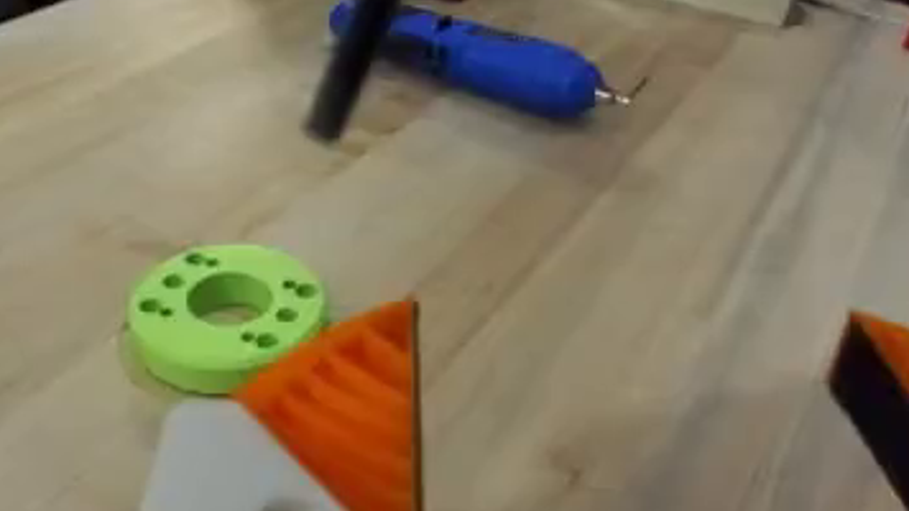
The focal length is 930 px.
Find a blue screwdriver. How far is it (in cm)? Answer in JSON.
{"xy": [527, 72], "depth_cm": 60.8}
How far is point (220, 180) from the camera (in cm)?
53.8
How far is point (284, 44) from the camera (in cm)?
69.3
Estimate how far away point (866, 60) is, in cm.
75.4
